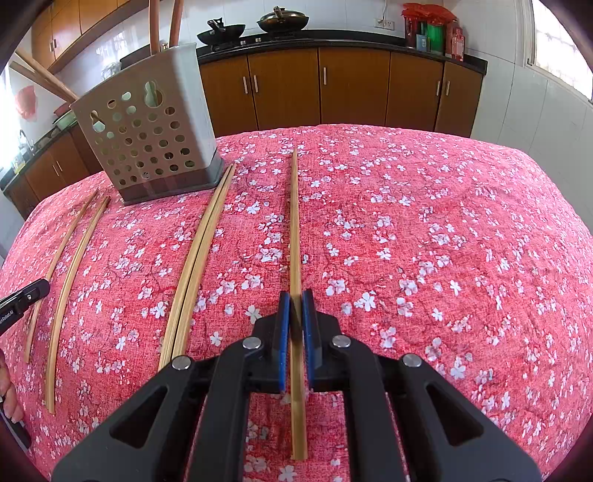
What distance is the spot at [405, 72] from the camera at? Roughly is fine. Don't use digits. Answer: Thirty-eight inches.
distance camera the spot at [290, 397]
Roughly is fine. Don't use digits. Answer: Four inches.
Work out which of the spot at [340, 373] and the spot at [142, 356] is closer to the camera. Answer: The spot at [340, 373].
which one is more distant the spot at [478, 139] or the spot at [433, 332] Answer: The spot at [478, 139].
